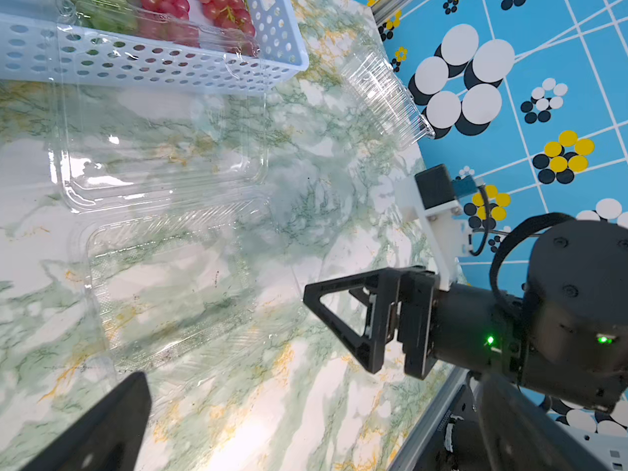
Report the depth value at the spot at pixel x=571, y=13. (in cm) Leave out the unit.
57.2
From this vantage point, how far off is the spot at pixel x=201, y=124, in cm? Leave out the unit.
36.0
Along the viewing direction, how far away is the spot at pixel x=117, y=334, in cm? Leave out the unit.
27.1
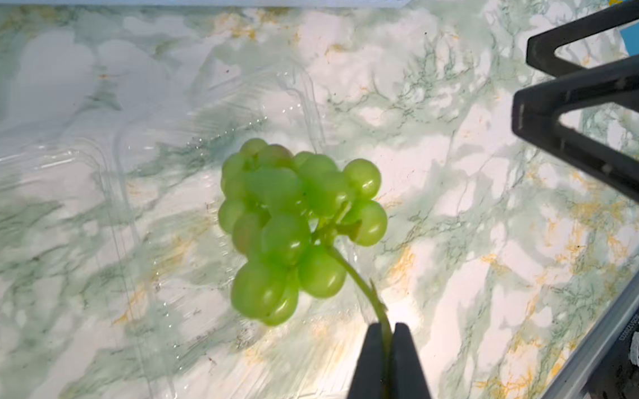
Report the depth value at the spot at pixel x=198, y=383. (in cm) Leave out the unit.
28.3
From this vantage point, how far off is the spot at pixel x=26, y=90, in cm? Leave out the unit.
25.6
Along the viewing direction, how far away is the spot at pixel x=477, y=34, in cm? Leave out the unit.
38.8
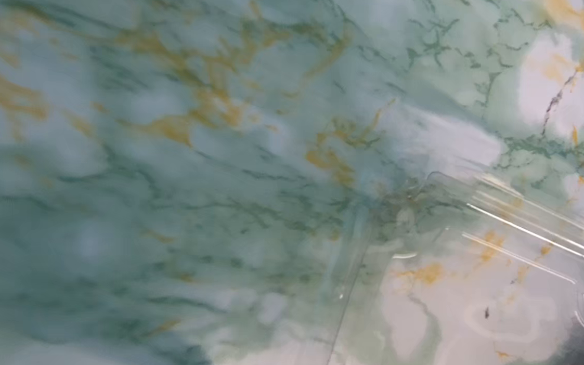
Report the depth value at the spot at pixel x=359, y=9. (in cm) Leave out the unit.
11.1
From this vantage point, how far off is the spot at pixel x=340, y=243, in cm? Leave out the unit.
11.5
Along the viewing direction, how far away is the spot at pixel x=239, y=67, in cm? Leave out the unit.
10.3
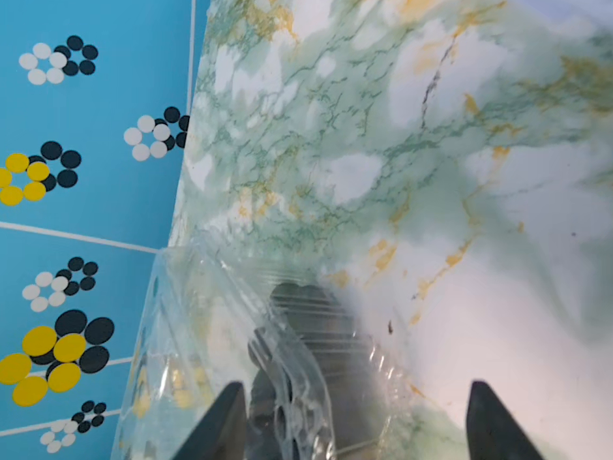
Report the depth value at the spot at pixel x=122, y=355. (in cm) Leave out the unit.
52.8
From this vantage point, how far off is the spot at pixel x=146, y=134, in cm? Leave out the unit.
47.9
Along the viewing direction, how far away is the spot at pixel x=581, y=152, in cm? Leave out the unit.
12.2
